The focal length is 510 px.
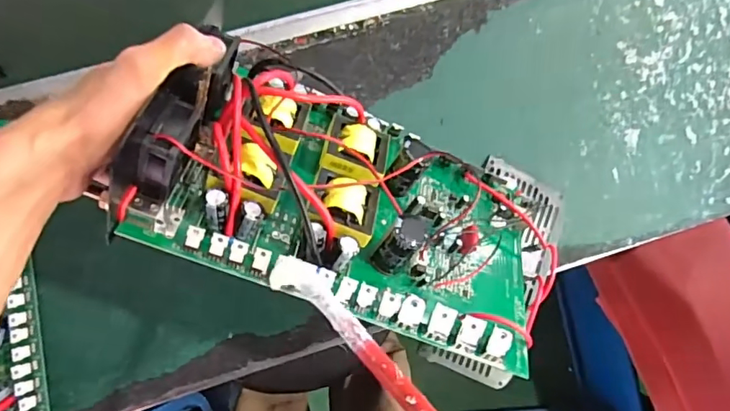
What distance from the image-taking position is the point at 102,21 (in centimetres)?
41.3

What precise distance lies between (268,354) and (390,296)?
17.8 cm

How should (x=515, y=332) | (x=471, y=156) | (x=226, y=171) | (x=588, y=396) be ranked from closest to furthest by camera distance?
(x=226, y=171), (x=515, y=332), (x=471, y=156), (x=588, y=396)

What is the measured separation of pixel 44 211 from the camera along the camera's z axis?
10.05 inches

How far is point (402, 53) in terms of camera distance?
447 millimetres

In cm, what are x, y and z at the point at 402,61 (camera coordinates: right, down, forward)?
(3.2, -12.5, 44.9)

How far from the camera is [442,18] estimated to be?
0.45 metres

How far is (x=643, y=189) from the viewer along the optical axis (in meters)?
0.51

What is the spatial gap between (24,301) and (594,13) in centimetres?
54.4

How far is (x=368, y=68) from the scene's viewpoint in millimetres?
444

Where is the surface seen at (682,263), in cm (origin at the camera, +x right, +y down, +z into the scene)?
(62.7, 11.6, 105.0)

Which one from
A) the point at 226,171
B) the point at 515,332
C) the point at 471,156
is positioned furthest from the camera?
the point at 471,156

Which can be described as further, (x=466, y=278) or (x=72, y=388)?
(x=72, y=388)

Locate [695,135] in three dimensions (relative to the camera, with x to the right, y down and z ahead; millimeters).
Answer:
(314, -66, 507)

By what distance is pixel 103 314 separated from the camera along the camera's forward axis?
0.43 m

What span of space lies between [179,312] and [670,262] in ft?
3.23

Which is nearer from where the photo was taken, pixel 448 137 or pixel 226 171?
pixel 226 171

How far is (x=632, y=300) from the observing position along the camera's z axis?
3.400 ft

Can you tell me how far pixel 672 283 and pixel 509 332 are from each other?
2.831 ft

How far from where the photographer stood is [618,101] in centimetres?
48.8

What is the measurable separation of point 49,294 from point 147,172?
19.9 centimetres

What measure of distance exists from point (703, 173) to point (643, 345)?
2.085 ft

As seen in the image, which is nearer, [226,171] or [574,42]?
[226,171]
